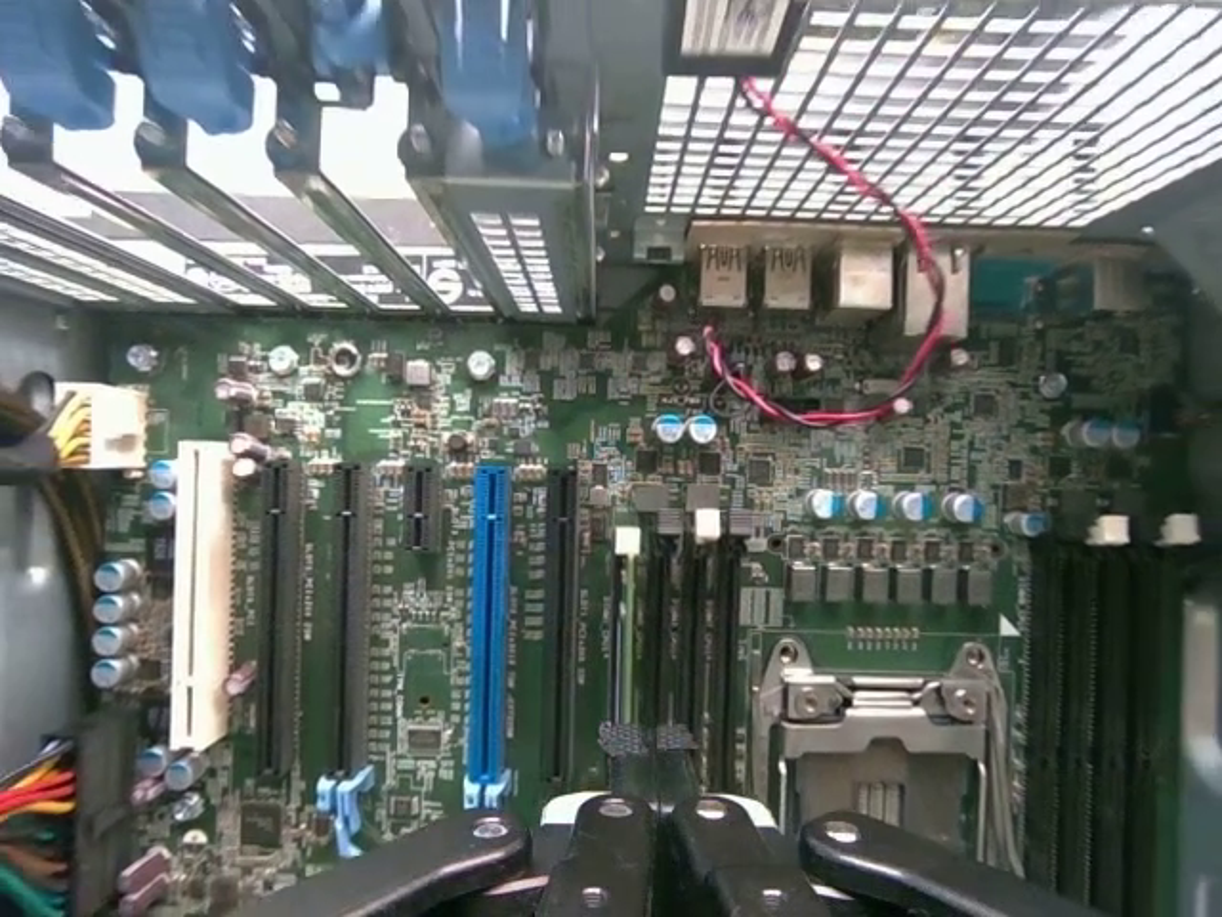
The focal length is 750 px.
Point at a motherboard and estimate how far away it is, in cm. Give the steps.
Pixel: (506, 539)
Edge pixels: (137, 615), (1032, 582)
Size in the image = sqrt((1032 - 137)**2 + (615 - 582)**2) = 896 px
True size ~ 26.5 cm
Depth = focal length * true size / size in the image = 750 * 26.5 / 896 = 22.2 cm
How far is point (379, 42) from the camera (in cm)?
10.4
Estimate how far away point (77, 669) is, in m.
0.217
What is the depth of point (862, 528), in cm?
22.2
